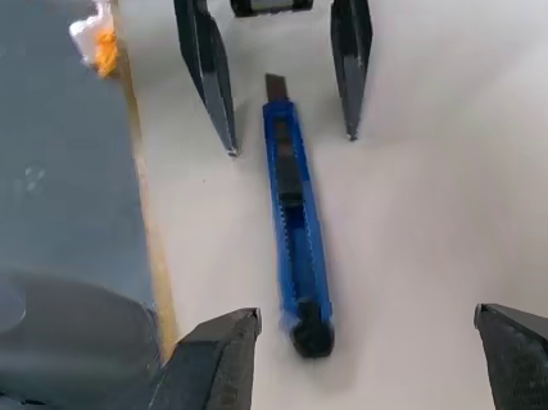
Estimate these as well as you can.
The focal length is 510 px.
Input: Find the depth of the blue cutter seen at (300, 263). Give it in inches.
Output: Roughly 6.9 in from the viewpoint.
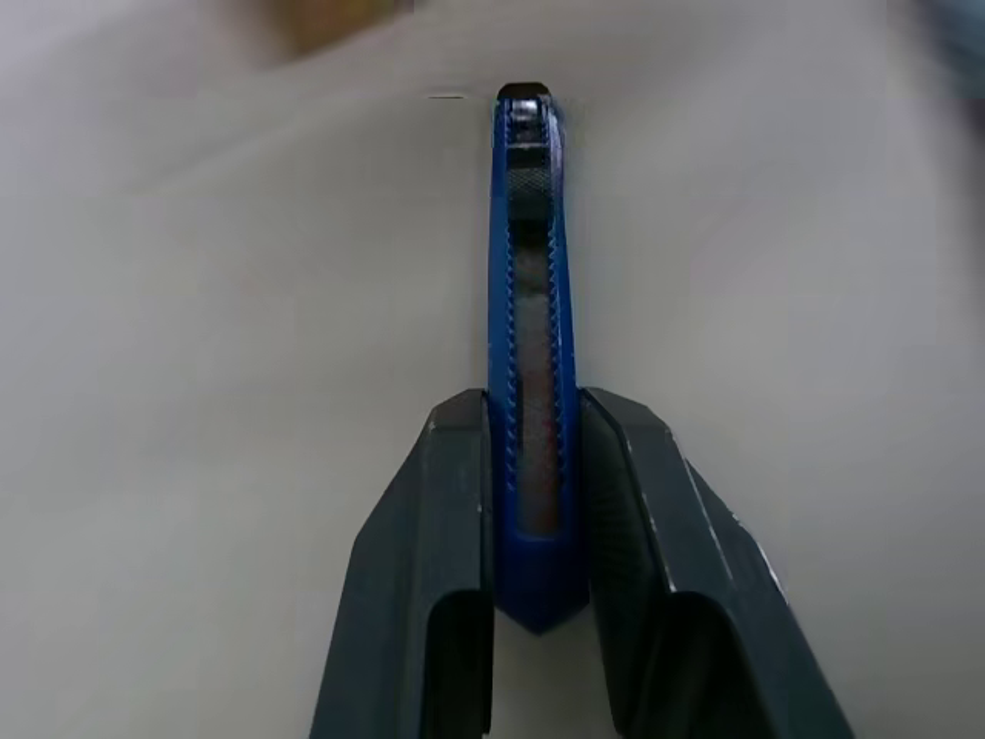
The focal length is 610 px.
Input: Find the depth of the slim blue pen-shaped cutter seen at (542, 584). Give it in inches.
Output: Roughly 3.2 in from the viewpoint.
